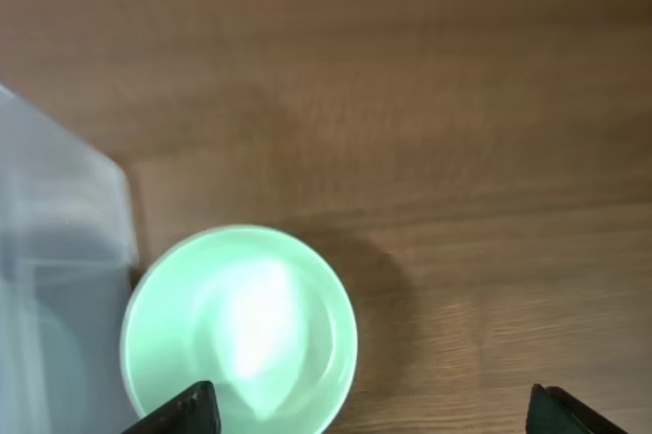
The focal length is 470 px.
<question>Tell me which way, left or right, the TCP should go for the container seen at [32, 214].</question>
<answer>Pretty sure it's left.</answer>
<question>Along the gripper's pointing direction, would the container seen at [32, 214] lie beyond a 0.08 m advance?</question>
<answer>yes</answer>
